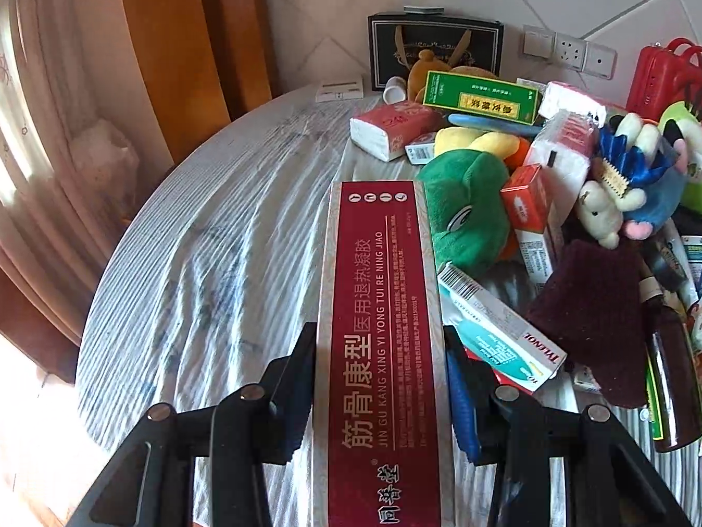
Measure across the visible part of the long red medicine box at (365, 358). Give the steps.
True size ≈ 4.1 cm
Edge pixels: (316, 359), (444, 357)
Size in pixels = sqrt((444 - 316)^2 + (359 - 357)^2) = 128 px
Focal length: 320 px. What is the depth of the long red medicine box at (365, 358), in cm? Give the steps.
Distance = focal length * true size / size in pixels = 320 * 4.1 / 128 = 10.2 cm
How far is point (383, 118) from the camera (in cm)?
43.5
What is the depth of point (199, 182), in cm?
44.5
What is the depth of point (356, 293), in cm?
11.5
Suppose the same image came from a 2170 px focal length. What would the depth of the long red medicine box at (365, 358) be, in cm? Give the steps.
Distance = focal length * true size / size in pixels = 2170 * 4.1 / 128 = 69.5 cm
